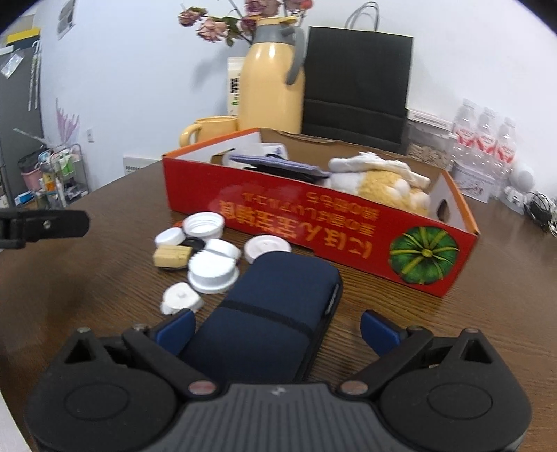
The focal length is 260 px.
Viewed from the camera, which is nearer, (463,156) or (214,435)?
(214,435)

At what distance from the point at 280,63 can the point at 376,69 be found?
0.217 metres

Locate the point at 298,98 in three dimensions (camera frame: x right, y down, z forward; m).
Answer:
(0.039, -0.313, 0.463)

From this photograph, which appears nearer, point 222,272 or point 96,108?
point 222,272

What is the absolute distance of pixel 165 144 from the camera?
0.946 m

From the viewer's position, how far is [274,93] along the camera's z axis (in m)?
0.437

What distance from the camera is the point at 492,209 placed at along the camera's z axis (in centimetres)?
42.7

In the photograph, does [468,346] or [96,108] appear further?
[96,108]

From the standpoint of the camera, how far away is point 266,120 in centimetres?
47.1

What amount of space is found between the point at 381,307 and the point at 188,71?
96.9 centimetres

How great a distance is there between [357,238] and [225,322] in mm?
132

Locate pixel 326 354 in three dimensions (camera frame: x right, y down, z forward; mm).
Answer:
(30, 68, 159)

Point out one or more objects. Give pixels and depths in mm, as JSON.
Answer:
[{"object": "navy pouch", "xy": [274, 306], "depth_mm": 139}, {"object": "purple cloth", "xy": [278, 165], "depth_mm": 242}, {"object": "small yellow block", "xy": [172, 256], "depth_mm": 210}, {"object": "red cardboard box", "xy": [313, 222], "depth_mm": 221}, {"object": "white-and-yellow plush toy", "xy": [383, 181], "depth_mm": 229}]

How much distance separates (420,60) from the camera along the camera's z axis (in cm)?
44.8

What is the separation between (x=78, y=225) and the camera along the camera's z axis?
0.450ft

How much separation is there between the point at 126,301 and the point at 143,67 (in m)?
1.115

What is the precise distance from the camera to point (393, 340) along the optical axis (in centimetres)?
9.6

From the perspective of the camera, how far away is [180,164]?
0.252m
